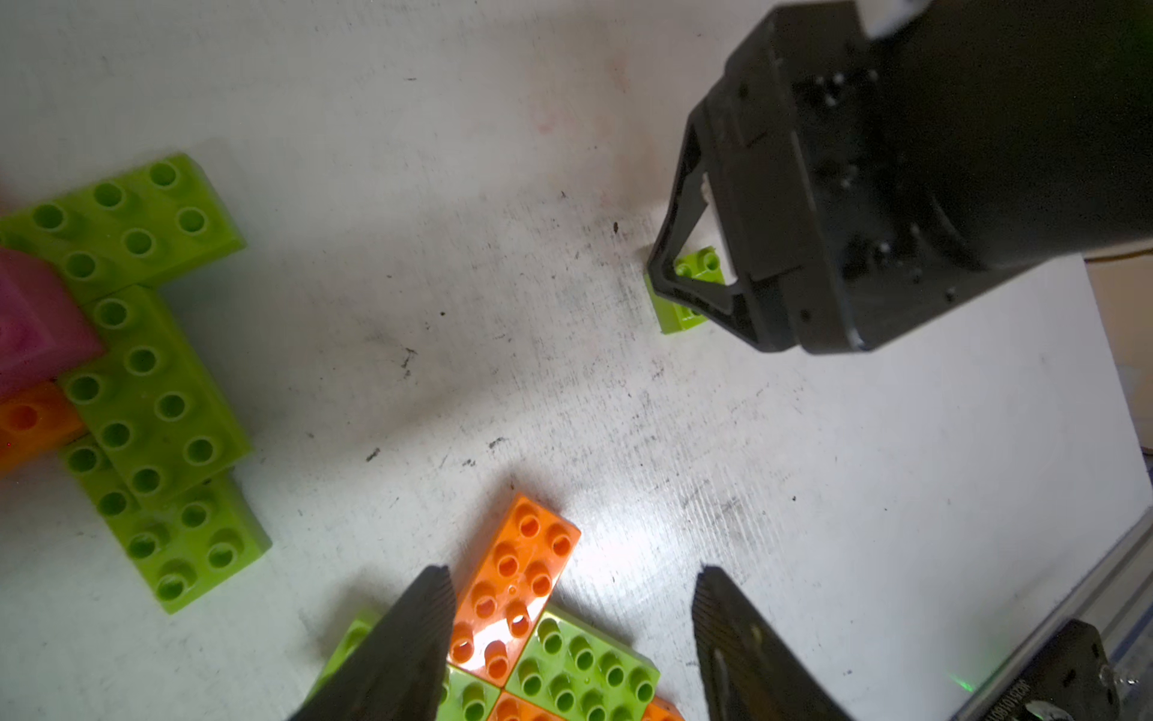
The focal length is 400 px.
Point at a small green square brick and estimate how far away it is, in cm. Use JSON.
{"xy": [578, 672], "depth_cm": 16.8}
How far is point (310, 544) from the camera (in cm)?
15.9
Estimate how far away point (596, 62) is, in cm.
20.4
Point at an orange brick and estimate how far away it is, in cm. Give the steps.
Pixel: (502, 599)
Endpoints: (475, 573), (543, 607)
Apparent size = √((543 - 475)² + (607 - 573)²) = 76 px
Actual size ≈ 3.1 cm
Depth = focal length · actual size / apparent size = 400 · 3.1 / 76 = 16.3 cm
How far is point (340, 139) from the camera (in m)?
0.169
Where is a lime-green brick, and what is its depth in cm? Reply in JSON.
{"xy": [142, 226], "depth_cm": 13.2}
